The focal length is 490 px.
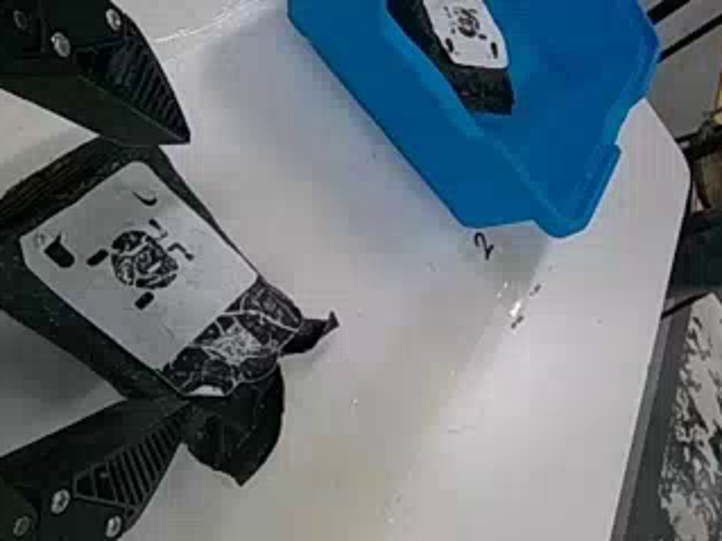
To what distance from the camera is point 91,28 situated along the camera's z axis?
0.375ft

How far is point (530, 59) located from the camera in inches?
18.02

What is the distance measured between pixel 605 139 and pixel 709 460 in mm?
2147

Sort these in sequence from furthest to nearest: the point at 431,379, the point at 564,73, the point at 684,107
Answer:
the point at 684,107, the point at 564,73, the point at 431,379

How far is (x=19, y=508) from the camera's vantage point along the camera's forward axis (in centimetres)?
9.1

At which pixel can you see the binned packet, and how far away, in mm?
[467,53], 325 mm

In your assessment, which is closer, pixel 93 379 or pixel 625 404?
pixel 93 379

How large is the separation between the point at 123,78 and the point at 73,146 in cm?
10.3

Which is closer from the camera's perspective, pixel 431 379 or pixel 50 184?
pixel 50 184

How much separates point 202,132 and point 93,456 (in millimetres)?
177

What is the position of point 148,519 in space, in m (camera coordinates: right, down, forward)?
(-0.082, 0.096, 0.188)

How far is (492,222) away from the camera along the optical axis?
0.311 m

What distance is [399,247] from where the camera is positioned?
29.8 centimetres

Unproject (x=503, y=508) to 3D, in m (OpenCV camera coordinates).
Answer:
(0.083, 0.138, 0.284)

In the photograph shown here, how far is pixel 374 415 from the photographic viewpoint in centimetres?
25.5

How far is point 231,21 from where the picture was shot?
0.914ft

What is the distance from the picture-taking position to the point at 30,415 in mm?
178

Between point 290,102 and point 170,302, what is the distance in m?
0.154
